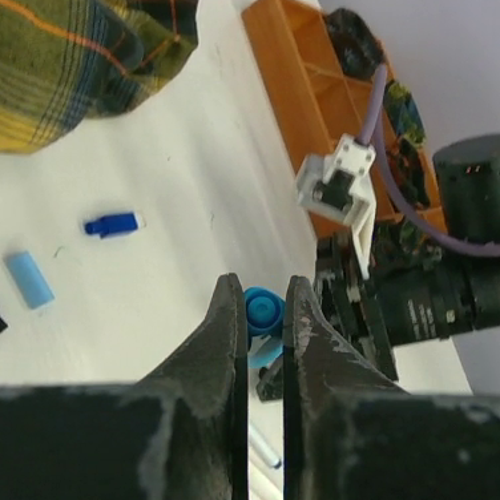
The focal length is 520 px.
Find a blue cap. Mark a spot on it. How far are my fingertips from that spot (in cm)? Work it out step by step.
Where the fingertips would meet: at (268, 285), depth ≈ 14.9 cm
Blue cap: at (24, 271), depth ≈ 27.6 cm
Forward = object depth − fingertip depth = 27.6 − 14.9 = 12.7 cm
Right of the fingertips ≈ -13.3 cm
Down from the fingertips ≈ 0.9 cm
Total distance = √(forward² + right² + down²) = √(12.7² + (-13.3)² + 0.9²) = 18.4 cm
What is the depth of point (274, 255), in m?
0.46
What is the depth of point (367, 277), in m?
0.32
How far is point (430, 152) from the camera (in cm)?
73.6
